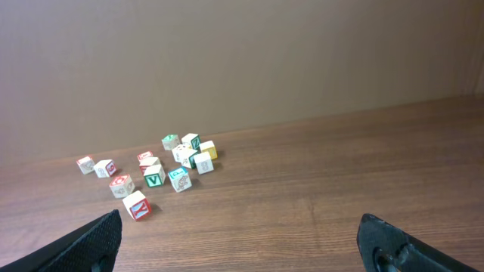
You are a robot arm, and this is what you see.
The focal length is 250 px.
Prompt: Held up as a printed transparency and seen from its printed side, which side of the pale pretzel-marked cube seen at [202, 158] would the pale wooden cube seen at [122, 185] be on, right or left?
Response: left

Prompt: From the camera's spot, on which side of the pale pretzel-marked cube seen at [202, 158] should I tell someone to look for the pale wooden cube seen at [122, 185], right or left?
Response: left

